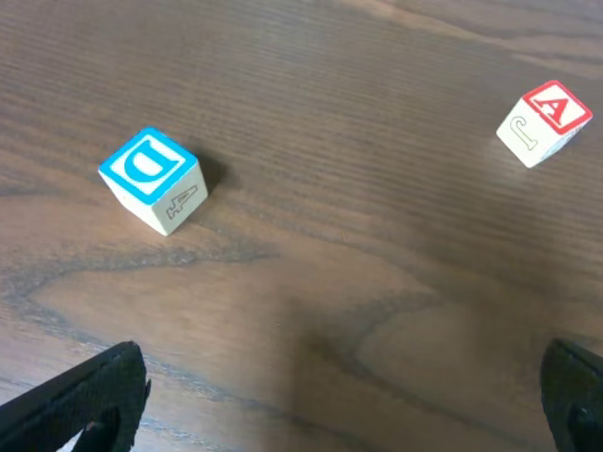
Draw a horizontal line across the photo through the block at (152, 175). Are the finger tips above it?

No.

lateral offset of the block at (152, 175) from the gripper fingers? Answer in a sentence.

I need to move sideways to line up with the block at (152, 175), and the move is 0.076 m left.

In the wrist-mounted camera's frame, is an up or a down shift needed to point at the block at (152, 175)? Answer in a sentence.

In the wrist camera frame, the gripper points at the block at (152, 175) by going up.

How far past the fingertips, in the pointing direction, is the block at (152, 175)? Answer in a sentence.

The gripper's remaining advance to be level with the block at (152, 175) is 0.087 m.

